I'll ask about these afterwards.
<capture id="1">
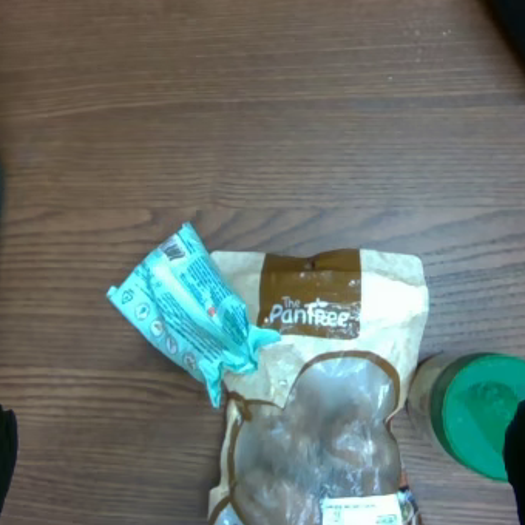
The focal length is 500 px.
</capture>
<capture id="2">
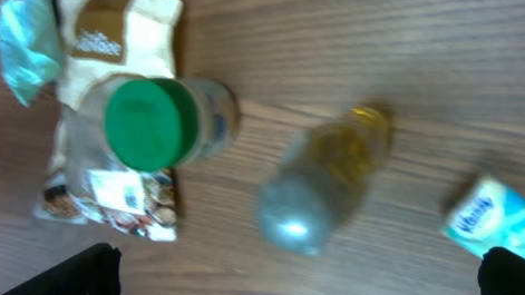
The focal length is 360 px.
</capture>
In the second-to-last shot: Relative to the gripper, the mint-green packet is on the left.
